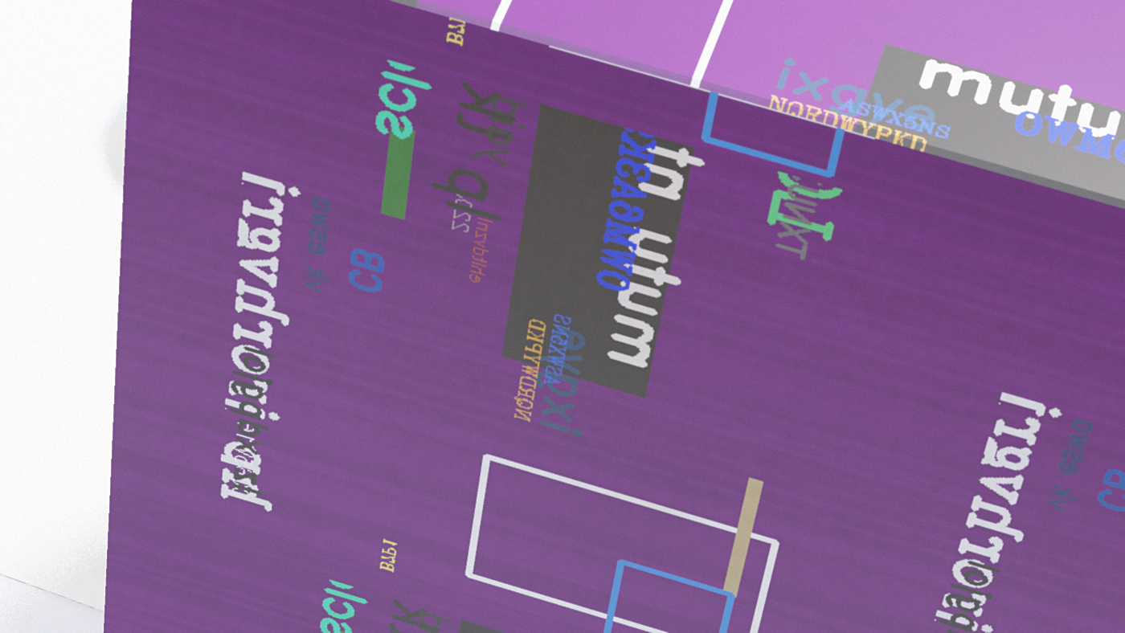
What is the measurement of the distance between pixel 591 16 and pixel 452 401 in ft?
0.258

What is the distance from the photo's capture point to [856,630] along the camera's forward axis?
1.931 feet

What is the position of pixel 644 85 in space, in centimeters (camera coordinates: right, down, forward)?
(1.1, -3.2, 52.2)

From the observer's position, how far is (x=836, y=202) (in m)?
0.527

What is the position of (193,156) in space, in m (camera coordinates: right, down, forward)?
(-0.055, -0.024, 0.557)

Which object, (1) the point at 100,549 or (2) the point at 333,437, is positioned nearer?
(2) the point at 333,437

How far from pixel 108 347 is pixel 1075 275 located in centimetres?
40.7

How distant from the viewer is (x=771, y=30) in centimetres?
52.9

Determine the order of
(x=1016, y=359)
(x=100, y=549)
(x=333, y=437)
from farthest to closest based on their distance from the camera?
(x=100, y=549) > (x=333, y=437) > (x=1016, y=359)

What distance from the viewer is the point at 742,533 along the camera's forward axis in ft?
1.904

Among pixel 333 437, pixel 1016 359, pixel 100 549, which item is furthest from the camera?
pixel 100 549

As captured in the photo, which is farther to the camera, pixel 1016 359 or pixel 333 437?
pixel 333 437

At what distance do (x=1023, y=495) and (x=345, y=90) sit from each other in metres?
0.117

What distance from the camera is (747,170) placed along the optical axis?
1.732 ft

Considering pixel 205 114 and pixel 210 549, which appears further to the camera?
pixel 210 549

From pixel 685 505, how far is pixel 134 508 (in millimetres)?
97

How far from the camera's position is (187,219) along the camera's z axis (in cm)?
56.7

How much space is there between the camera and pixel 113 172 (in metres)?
0.929

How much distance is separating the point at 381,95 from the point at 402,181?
0.64 inches

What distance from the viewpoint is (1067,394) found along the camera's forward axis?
540 mm

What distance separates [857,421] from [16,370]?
0.367 metres

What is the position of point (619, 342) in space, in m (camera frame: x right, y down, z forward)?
(0.008, 0.004, 0.559)

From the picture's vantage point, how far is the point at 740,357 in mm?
554
